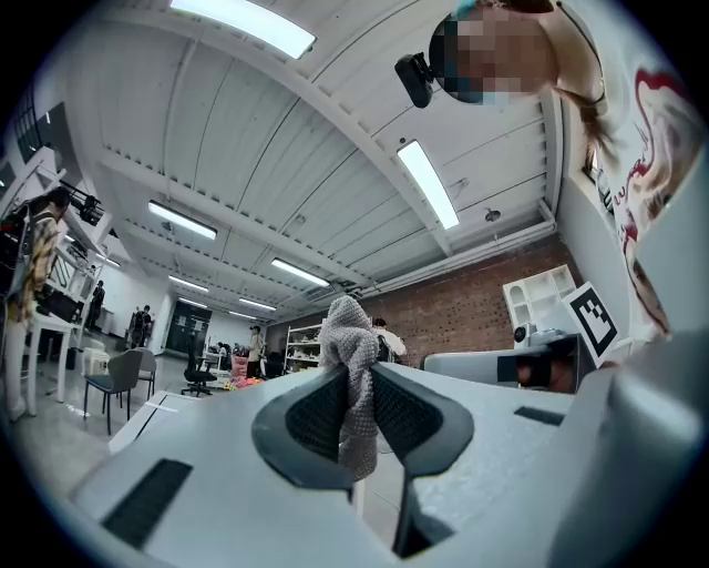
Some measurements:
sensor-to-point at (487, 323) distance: 2.23 m.
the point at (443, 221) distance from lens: 1.87 m.
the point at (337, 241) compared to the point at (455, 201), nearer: The point at (455, 201).
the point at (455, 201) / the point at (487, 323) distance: 1.93 m.
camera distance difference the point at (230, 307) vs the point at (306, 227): 2.63 m.
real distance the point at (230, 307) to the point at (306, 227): 4.91 m.
